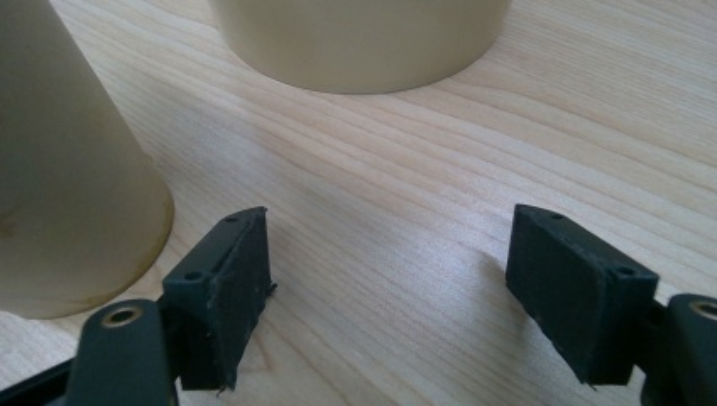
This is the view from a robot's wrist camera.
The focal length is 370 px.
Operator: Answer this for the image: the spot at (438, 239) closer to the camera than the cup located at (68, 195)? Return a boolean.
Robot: False
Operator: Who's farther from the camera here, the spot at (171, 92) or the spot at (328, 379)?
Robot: spot at (171, 92)
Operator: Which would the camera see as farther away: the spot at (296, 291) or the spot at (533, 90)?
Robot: spot at (533, 90)
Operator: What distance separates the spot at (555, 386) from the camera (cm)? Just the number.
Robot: 9.3
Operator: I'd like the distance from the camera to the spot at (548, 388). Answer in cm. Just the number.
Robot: 9.3
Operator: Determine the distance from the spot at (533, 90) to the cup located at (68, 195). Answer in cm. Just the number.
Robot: 15.3
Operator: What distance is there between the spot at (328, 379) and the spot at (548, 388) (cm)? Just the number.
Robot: 5.6
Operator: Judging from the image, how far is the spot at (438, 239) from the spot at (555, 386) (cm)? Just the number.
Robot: 4.8
